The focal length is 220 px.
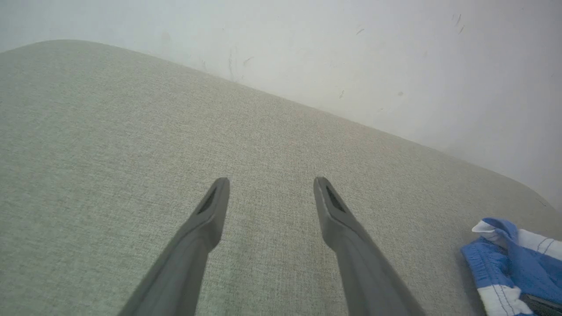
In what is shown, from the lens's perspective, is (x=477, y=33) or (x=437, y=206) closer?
(x=437, y=206)

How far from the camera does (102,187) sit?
159mm

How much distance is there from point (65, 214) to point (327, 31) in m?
0.459

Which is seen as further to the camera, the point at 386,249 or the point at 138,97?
the point at 138,97

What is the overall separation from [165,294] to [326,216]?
54mm

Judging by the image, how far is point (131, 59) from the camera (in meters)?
0.325

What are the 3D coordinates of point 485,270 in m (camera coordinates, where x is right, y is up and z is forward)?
(0.174, -0.101, 0.173)

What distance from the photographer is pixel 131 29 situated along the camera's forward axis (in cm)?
44.5

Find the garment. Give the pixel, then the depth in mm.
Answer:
[514,263], 172 mm

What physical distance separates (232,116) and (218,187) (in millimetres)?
197

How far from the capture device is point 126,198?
157mm

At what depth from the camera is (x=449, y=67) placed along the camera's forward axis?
1.445 feet

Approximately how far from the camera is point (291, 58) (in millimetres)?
459

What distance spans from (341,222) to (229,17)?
46.3 cm

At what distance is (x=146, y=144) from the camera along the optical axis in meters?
0.200

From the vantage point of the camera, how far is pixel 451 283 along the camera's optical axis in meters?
0.183

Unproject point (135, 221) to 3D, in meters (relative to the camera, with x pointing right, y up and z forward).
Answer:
(-0.100, -0.049, 0.148)

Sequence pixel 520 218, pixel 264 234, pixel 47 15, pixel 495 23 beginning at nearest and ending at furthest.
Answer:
pixel 264 234 < pixel 520 218 < pixel 495 23 < pixel 47 15
